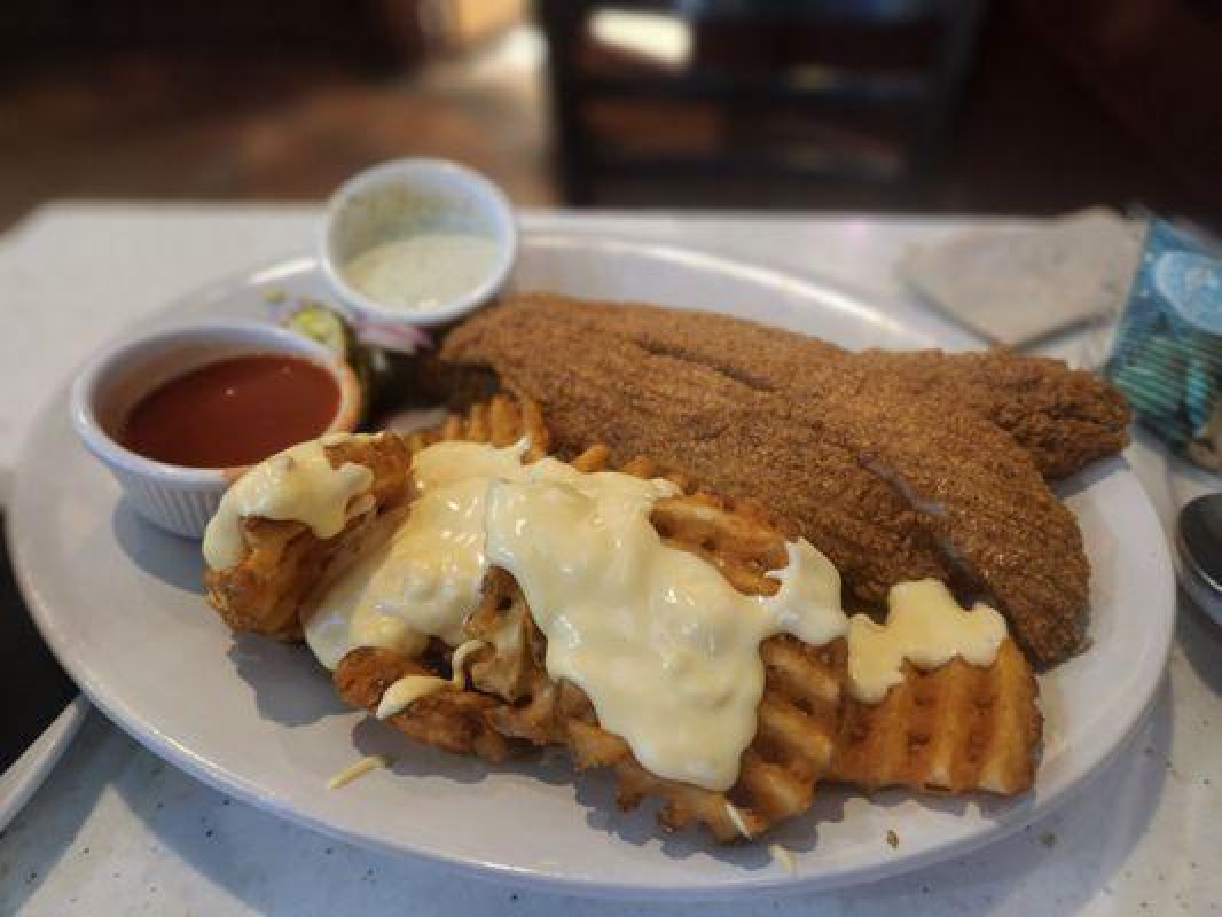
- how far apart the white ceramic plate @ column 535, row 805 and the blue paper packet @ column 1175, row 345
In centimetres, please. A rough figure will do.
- 24 centimetres
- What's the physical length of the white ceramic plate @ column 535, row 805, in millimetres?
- 280 millimetres
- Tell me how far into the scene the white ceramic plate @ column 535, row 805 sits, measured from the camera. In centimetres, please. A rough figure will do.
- 32 centimetres
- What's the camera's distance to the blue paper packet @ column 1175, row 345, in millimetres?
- 414 millimetres
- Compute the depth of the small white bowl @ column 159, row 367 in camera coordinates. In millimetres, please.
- 408 millimetres
